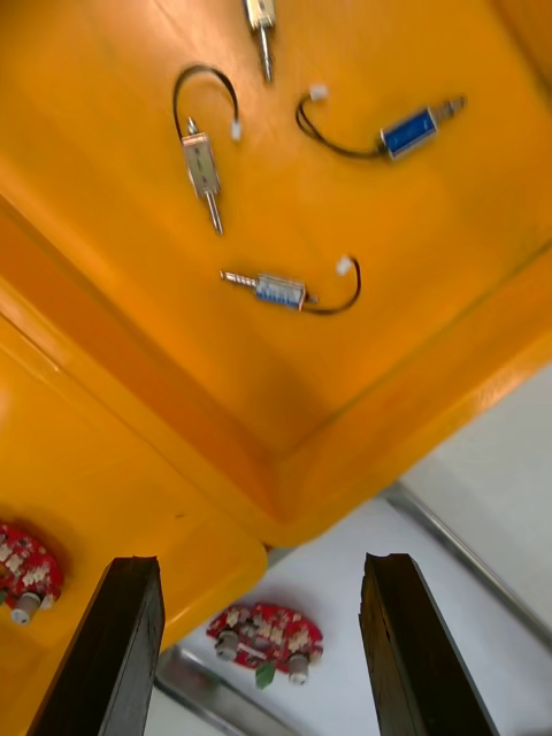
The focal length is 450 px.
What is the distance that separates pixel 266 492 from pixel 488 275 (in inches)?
7.66

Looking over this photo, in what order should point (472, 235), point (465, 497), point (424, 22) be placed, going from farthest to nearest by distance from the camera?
point (465, 497) > point (472, 235) > point (424, 22)

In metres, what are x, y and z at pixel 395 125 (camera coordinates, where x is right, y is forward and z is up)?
(0.074, 0.254, 0.131)

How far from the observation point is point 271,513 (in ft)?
0.868

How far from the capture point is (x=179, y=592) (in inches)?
11.75

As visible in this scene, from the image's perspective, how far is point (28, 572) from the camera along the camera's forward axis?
1.079ft

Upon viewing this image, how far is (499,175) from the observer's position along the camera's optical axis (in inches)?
10.42

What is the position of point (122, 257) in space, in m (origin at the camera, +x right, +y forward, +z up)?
(-0.086, 0.273, 0.060)

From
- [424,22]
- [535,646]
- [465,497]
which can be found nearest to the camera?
[424,22]

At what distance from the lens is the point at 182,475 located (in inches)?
9.81

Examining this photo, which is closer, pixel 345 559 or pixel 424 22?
pixel 424 22

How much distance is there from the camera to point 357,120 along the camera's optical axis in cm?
25.3

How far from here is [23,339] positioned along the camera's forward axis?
22.3 centimetres

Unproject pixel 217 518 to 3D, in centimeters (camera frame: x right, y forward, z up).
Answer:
(-2.7, 25.9, -9.3)

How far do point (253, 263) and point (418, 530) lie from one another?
237 millimetres

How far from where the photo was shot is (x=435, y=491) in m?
0.337

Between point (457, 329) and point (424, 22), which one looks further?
point (457, 329)

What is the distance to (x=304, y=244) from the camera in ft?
0.900

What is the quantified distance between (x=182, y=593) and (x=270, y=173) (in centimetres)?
27.1

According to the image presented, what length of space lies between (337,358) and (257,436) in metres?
0.078

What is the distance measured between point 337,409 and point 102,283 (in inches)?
6.85

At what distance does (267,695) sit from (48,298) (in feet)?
1.271

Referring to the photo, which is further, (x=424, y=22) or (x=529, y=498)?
(x=529, y=498)
